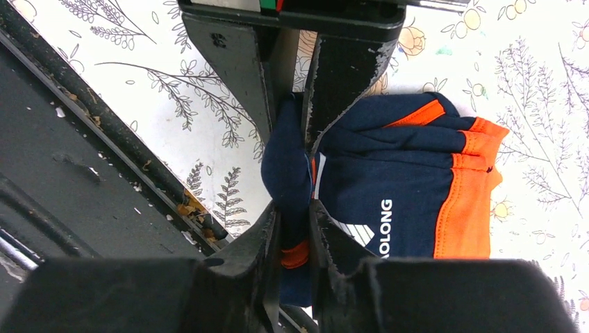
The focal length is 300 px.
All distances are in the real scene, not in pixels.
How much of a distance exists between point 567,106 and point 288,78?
218mm

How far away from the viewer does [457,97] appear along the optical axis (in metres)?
0.19

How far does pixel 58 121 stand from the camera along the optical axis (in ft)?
0.47

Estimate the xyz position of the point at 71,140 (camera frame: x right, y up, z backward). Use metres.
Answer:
(-0.111, 0.014, -0.146)

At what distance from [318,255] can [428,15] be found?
0.17 meters

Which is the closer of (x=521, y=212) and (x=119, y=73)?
(x=119, y=73)

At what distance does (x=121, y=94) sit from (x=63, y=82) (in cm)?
2.5

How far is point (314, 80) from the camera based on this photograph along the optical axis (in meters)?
0.10

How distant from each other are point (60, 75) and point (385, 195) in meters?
0.17

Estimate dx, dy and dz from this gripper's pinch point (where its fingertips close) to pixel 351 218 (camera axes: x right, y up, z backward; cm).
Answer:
(2.9, -0.7, -0.8)

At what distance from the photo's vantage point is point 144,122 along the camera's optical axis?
15.2 centimetres

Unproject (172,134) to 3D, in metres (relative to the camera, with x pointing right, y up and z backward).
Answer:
(-0.065, 0.019, -0.156)

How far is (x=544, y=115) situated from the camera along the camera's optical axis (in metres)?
0.21

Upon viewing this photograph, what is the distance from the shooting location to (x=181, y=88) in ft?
0.50

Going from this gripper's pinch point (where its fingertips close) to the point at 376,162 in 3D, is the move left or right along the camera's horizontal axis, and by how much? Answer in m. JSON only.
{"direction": "right", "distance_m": 0.043}

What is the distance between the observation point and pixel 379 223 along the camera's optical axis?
0.16m

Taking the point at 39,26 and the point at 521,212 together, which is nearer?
the point at 39,26

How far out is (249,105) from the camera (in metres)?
0.12

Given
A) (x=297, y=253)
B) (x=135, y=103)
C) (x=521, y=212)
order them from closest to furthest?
(x=297, y=253) < (x=135, y=103) < (x=521, y=212)

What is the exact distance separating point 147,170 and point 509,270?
162mm

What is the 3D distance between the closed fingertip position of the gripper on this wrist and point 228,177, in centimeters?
4.4

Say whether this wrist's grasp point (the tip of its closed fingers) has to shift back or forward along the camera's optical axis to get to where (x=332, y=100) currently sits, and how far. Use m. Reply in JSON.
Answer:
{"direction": "back", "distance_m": 0.046}

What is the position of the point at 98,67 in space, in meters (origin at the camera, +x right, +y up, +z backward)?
(-0.096, 0.049, -0.143)

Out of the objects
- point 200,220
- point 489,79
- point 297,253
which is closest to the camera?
point 297,253

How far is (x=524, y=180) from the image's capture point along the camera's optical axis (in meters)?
0.22

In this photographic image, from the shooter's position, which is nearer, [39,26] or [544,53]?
[39,26]

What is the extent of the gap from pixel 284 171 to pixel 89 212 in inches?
4.27
